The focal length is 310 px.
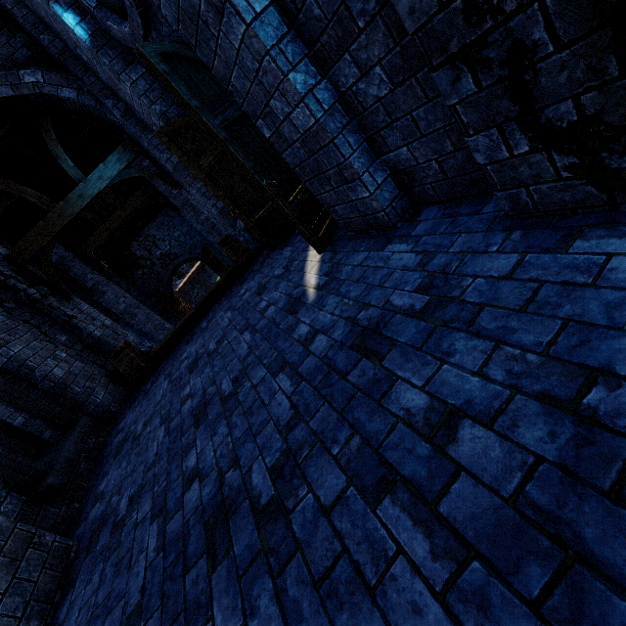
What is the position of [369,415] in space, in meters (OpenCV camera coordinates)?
(0.30, 0.55, 1.70)

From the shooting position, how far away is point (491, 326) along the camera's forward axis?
154 cm

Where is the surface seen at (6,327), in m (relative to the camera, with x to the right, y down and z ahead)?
(-5.38, 0.25, 5.49)

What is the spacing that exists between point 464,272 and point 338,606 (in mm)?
1760

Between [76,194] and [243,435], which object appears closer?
[243,435]

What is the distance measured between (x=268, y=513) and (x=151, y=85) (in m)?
6.37

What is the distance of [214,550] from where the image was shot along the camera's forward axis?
1.82m

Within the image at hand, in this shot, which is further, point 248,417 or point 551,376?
point 248,417

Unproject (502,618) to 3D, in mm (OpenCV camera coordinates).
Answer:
(530, 856, 876)

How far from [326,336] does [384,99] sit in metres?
1.80

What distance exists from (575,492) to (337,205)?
3005mm

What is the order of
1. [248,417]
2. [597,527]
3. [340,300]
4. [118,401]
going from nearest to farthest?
[597,527] → [248,417] → [340,300] → [118,401]

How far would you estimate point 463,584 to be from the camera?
0.98 metres

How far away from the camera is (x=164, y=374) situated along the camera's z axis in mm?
5539

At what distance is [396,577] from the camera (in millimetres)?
1114

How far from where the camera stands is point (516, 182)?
5.61ft

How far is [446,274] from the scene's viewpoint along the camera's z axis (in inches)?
80.0

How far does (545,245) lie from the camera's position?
163 centimetres

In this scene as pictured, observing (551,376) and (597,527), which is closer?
(597,527)

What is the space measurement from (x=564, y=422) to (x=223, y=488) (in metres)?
2.02

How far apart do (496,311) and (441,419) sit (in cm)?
62

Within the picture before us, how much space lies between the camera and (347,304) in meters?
2.66

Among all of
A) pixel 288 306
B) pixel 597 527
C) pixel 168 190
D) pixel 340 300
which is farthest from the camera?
pixel 168 190
